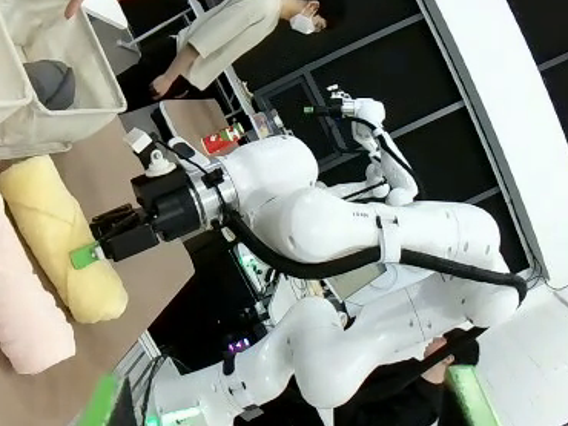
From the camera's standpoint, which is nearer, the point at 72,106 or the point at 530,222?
the point at 72,106

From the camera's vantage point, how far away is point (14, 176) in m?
0.615

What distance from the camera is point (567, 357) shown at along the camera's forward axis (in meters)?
3.218

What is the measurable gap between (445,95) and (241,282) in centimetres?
283.1

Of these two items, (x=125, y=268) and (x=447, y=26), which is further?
(x=447, y=26)

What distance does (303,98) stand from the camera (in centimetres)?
434.3

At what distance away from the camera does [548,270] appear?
404.0cm

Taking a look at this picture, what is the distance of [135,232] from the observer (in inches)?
25.30

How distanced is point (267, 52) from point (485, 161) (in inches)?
76.59

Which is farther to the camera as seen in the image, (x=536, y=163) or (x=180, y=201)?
(x=536, y=163)

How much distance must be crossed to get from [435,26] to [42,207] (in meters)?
3.980

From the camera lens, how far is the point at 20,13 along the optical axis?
2.450ft

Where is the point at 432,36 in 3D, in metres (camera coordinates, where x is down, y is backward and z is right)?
(-1.393, -4.100, 1.158)

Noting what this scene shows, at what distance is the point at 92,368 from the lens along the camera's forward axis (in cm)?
65.1

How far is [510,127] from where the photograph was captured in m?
3.927

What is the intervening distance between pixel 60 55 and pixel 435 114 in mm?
3759

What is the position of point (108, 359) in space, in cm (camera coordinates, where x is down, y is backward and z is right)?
(19.4, -69.4, -23.3)

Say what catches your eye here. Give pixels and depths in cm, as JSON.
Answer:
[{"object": "grey towel", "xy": [54, 85], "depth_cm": 72.3}]
